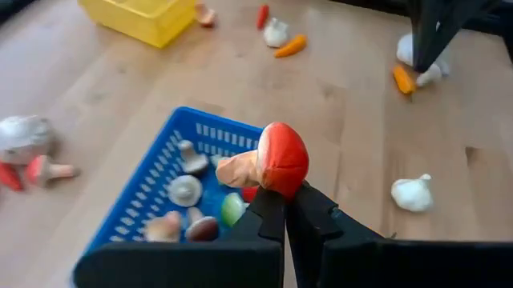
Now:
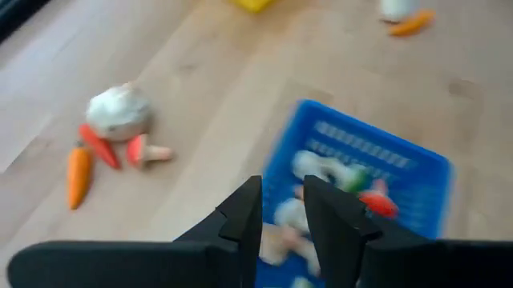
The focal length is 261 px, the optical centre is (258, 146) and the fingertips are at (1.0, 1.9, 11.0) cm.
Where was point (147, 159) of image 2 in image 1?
[49, 178]
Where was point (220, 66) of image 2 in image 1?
[128, 94]
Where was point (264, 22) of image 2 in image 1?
[169, 55]
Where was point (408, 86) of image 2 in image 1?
[288, 94]
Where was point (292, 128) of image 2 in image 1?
[164, 129]
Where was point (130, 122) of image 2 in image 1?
[30, 144]
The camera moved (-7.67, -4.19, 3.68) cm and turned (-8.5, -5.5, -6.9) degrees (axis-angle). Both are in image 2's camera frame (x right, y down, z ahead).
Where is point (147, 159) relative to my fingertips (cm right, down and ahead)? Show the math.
Match in image 1: (49, 178)
Lens distortion: small
Corrected for the turn = (49, 178) rotated by (8.5, 5.5, 6.9) degrees = (87, 116)
Disparity in x = 87 − 147 = -60 px
Pixels from centre = 87 − 258 = -171 px
Depth = (focal length × move right − pixels from centre × move ahead) / disparity = (261 × (-7.67) − (-171) × 3.68) / (-60) = (-2001.87 − (-629.28)) / (-60) = -1372.59 / (-60) = 22.9 cm
Right of the camera = (x − centre x) × depth / focal length = (147 − 258) × 22.9 / 261 = -9.7 cm
Down from the camera = (y − centre y) × depth / focal length = (159 − 146) × 22.9 / 261 = 1.1 cm
From the fingertips = (right, down, depth) − fingertips = (-9.7, 1.1, 22.9) − (1.0, 1.9, 11.0) = (-10.7, -0.8, 11.9) cm
Between the fingers? no
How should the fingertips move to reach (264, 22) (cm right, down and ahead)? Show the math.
Match in image 1: (169, 55)
Lens distortion: small
Corrected for the turn = (169, 55) rotated by (8.5, 5.5, 6.9) degrees = (205, 3)
Disparity in x = 205 − 264 = -59 px
Pixels from centre = 205 − 258 = -53 px
Depth = (focal length × move right − pixels from centre × move ahead) / disparity = (261 × (-7.67) − (-53) × 3.68) / (-59) = (-2001.87 − (-195.04)) / (-59) = -1806.83 / (-59) = 30.6 cm
Right of the camera = (x − centre x) × depth / focal length = (264 − 258) × 30.6 / 261 = 0.7 cm
Down from the camera = (y − centre y) × depth / focal length = (22 − 146) × 30.6 / 261 = -14.5 cm
From the fingertips = (right, down, depth) − fingertips = (0.7, -14.5, 30.6) − (1.0, 1.9, 11.0) = (-0.3, -16.4, 19.6) cm
Between the fingers? no
